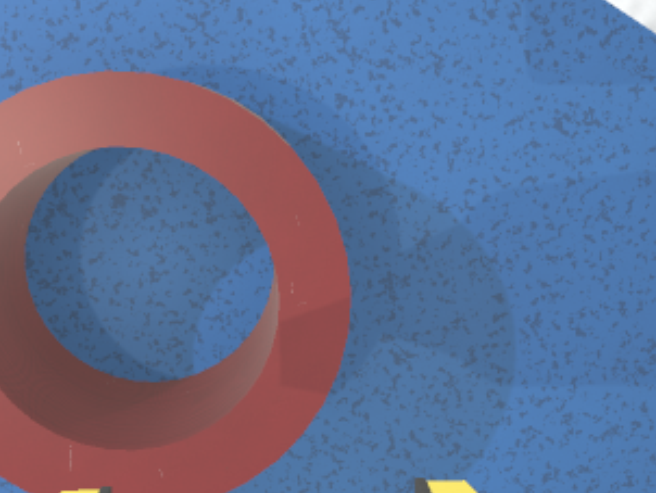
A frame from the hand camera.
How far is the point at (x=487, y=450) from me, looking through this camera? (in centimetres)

25.2 centimetres

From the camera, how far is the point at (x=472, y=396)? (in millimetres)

248 millimetres

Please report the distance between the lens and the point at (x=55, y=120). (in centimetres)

17.4 centimetres

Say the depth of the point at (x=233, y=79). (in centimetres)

22.3 centimetres

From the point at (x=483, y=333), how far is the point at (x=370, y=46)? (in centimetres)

9.4 centimetres

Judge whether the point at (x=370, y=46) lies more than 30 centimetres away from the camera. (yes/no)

no

